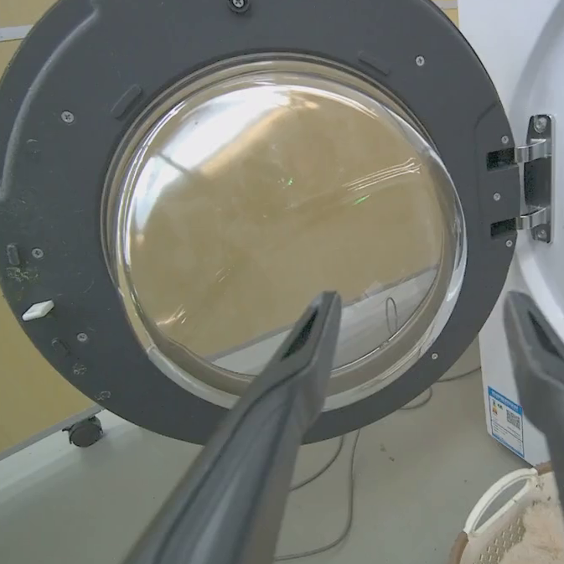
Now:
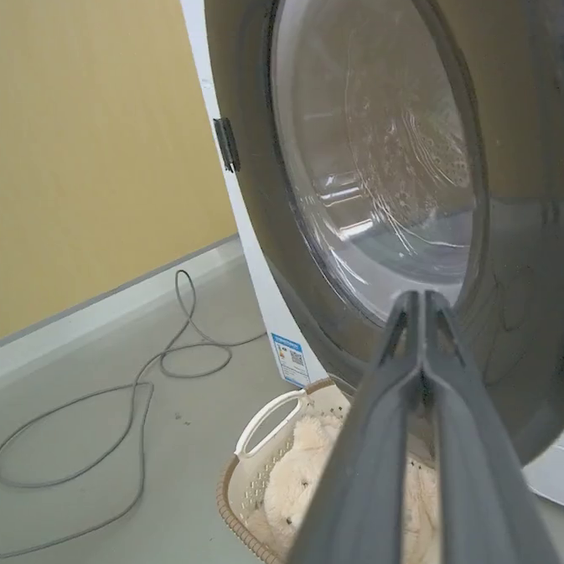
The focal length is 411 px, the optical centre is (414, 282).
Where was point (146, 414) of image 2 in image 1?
[355, 440]
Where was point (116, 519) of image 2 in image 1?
[327, 548]
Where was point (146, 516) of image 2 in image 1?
[354, 555]
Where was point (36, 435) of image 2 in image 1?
hidden
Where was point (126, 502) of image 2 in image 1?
[336, 532]
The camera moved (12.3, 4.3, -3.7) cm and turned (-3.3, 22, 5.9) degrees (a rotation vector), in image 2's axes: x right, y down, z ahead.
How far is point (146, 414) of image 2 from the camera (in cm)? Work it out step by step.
In image 1: (355, 440)
Lens distortion: too large to triangulate
Depth ≈ 76.2 cm
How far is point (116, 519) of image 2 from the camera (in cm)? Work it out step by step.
In image 1: (327, 548)
Lens distortion: too large to triangulate
Depth ≈ 58.4 cm
